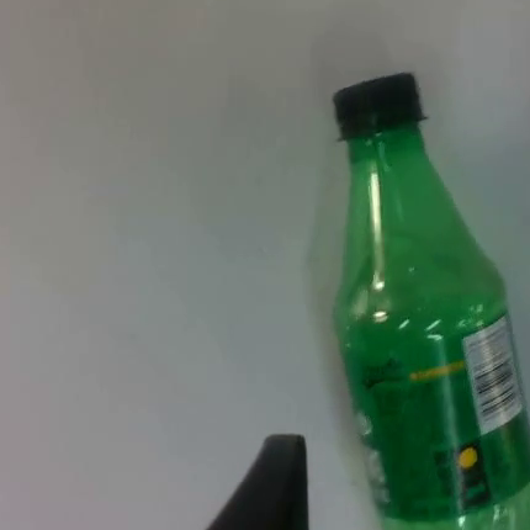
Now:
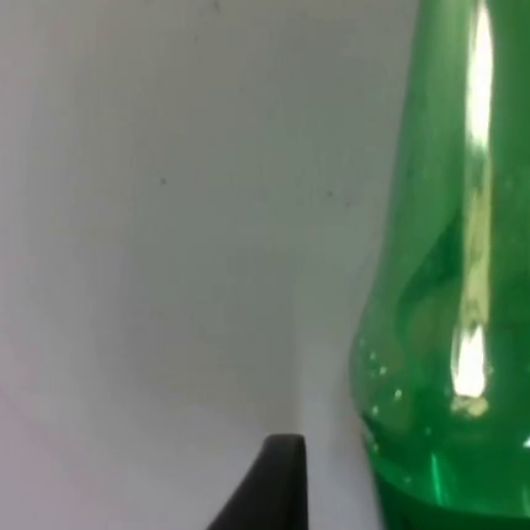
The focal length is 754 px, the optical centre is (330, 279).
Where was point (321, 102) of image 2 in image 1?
[304, 214]
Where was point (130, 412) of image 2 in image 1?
[223, 364]
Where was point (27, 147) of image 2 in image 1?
[176, 243]
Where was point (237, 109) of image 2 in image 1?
[268, 220]
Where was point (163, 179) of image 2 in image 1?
[236, 253]
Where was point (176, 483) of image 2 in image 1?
[247, 399]
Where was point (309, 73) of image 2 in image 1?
[298, 202]
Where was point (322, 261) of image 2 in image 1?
[309, 284]
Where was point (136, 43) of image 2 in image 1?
[223, 195]
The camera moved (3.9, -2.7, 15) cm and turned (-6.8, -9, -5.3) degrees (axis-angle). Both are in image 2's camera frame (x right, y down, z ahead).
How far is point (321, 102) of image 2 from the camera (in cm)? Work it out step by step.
Same point in image 1: (304, 214)
Lens distortion: small
With the camera's turn undone = (304, 214) rotated by (6.8, 9, 5.3) degrees = (434, 125)
Parallax in x = 434 - 321 = 113 px
Pixels from centre = 434 - 330 = 104 px
Depth = (focal length × move right - pixels from centre × move ahead) / parallax = (754 × 3.9 - 104 × 15) / 113 = (2940.6 - 1560) / 113 = 1380.6 / 113 = 12.2 cm
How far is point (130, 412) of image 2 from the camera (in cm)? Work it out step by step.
Same point in image 1: (223, 364)
Lens distortion: small
With the camera's turn undone = (223, 364) rotated by (6.8, 9, 5.3) degrees = (339, 269)
Parallax in x = 339 - 130 = 209 px
Pixels from centre = 339 - 330 = 9 px
Depth = (focal length × move right - pixels from centre × move ahead) / parallax = (754 × 3.9 - 9 × 15) / 209 = (2940.6 - 135) / 209 = 2805.6 / 209 = 13.4 cm
